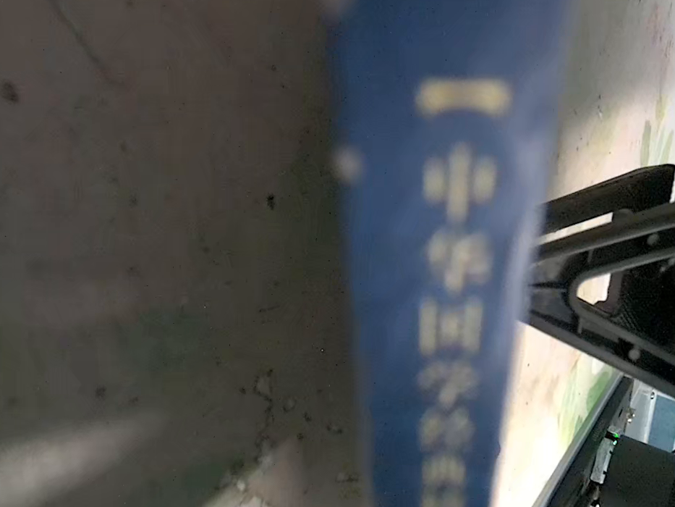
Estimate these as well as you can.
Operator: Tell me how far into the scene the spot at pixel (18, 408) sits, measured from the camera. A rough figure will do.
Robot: I'd estimate 3 inches.
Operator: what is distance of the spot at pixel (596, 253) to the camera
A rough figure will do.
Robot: Approximately 5 inches.
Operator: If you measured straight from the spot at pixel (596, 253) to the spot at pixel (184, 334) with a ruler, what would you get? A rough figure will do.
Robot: I'd say 4 inches.
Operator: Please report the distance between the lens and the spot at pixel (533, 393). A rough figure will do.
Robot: 10 inches, roughly.
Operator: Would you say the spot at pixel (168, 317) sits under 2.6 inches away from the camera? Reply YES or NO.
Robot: NO.
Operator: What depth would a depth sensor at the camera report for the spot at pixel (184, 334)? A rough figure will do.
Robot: 4 inches.
